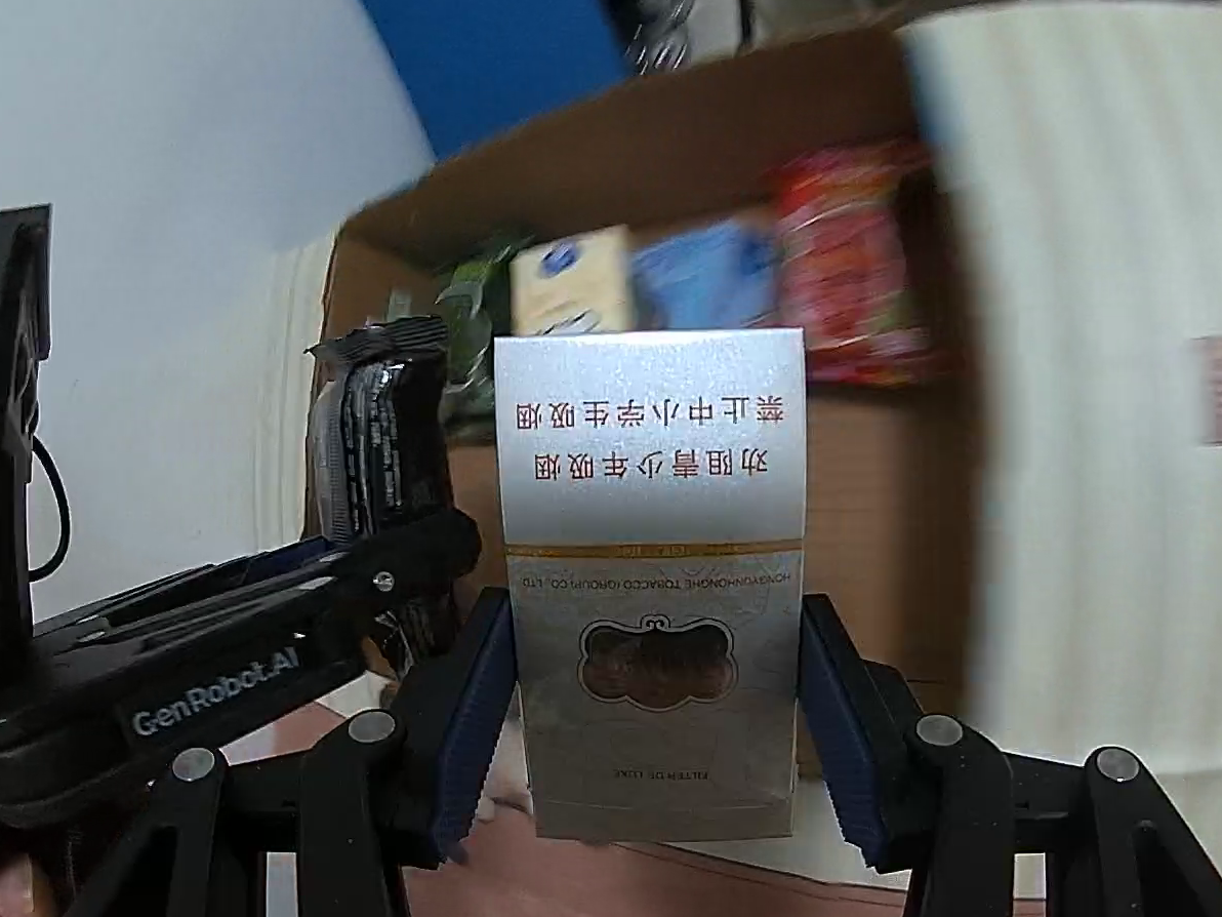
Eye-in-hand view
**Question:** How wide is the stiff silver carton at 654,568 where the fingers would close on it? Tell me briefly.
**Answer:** Measured across, the stiff silver carton at 654,568 comes to 5.5 cm.

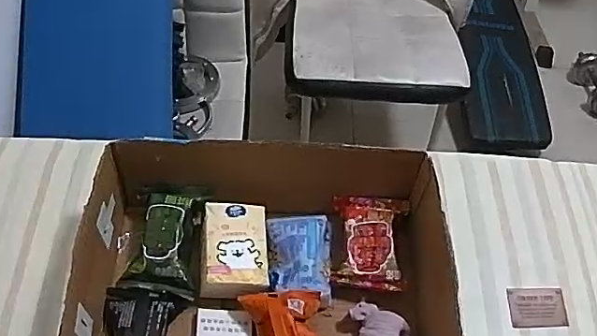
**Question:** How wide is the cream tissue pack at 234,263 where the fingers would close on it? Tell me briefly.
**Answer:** Measured across, the cream tissue pack at 234,263 comes to 6.5 cm.

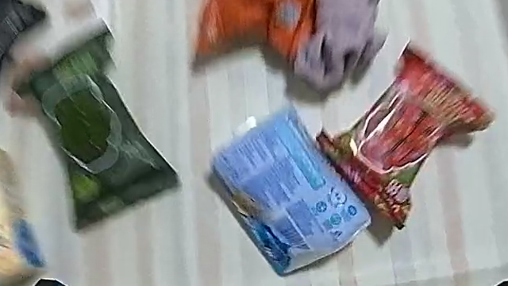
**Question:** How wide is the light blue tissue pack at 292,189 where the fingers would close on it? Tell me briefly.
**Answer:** Measured across, the light blue tissue pack at 292,189 comes to 10.2 cm.

